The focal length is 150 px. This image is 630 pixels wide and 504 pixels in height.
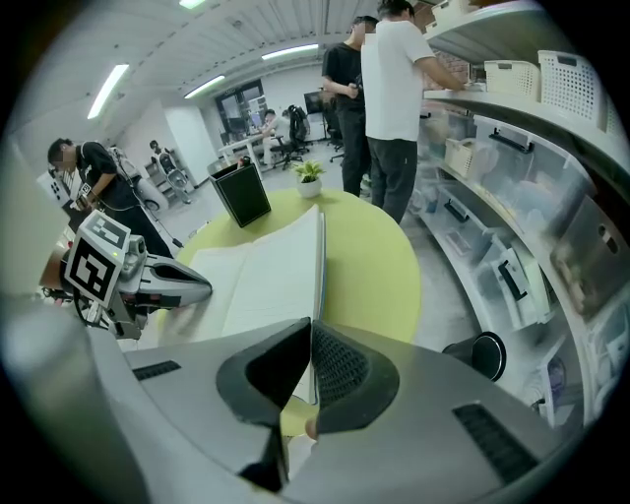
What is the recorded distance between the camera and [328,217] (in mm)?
304

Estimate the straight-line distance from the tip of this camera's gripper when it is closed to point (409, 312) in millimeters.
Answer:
132

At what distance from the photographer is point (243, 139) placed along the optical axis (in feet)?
7.684

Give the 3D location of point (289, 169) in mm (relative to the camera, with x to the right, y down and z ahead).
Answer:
(-490, -1530, 2693)

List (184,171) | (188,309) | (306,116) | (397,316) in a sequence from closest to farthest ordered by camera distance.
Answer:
1. (397,316)
2. (188,309)
3. (306,116)
4. (184,171)

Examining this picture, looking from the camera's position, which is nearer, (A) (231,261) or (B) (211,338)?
(B) (211,338)

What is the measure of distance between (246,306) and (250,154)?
9.078ft

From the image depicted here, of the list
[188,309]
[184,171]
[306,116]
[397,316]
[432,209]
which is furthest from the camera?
[184,171]

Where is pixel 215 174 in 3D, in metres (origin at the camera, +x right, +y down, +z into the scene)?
(-0.233, -0.171, 0.289)

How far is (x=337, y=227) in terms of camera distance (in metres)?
0.277

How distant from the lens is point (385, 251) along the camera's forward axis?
0.733 feet

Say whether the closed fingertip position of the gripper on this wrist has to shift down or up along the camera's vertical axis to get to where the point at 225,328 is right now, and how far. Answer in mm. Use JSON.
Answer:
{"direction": "down", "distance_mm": 54}

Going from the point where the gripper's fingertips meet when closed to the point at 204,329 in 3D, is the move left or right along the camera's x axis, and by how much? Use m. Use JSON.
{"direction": "left", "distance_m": 0.149}

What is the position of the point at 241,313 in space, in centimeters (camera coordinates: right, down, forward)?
(-9.9, 8.9, 17.9)

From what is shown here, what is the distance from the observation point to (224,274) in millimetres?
231

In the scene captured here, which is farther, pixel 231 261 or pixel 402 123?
pixel 402 123

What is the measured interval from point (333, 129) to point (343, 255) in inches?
111.64

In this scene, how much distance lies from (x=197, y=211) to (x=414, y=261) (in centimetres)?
308.4

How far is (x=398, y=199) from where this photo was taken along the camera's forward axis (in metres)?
0.787

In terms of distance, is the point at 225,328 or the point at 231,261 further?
the point at 231,261

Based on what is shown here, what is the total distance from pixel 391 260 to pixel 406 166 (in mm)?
730

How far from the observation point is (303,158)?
316.4 cm

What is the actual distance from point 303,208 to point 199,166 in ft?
16.708

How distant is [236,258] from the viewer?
25.3 centimetres

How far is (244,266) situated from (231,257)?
4.3 centimetres

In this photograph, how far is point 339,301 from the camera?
18.0 centimetres

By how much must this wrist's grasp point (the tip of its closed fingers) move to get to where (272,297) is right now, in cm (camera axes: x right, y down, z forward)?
(-4.9, 1.3, 8.0)
